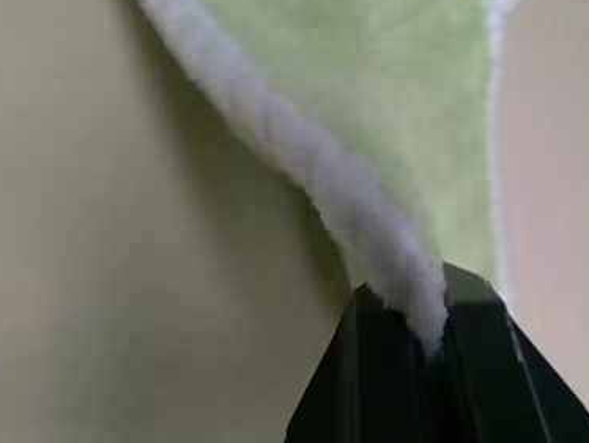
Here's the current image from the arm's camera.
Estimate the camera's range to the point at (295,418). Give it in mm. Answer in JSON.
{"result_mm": 65}
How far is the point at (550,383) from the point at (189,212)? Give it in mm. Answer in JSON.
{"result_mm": 98}
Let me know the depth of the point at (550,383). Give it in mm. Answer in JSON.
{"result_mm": 63}
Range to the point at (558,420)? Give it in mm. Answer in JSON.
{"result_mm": 60}
